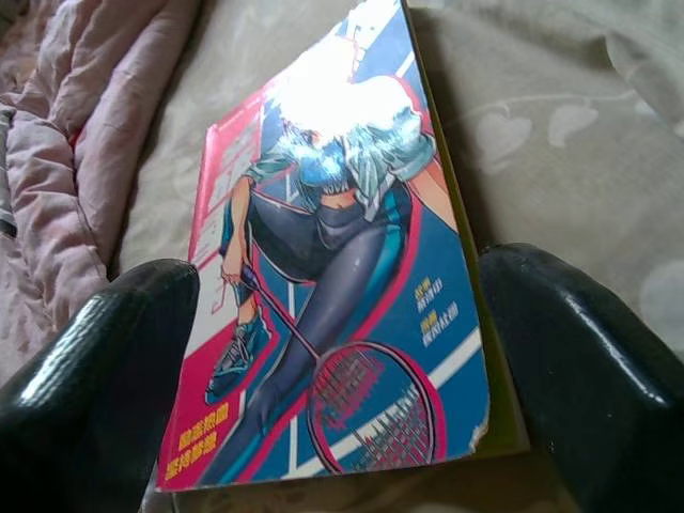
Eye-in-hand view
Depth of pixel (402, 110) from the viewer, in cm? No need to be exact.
The camera is 14 centimetres from pixel (402, 110).

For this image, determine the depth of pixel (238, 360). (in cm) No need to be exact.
15 centimetres.

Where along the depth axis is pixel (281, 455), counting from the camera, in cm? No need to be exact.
Looks like 13 centimetres.

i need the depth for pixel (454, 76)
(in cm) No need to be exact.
15 centimetres, roughly.

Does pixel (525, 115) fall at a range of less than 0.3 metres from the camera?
Yes.

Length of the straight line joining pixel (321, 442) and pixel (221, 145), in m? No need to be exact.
0.17 metres or so.

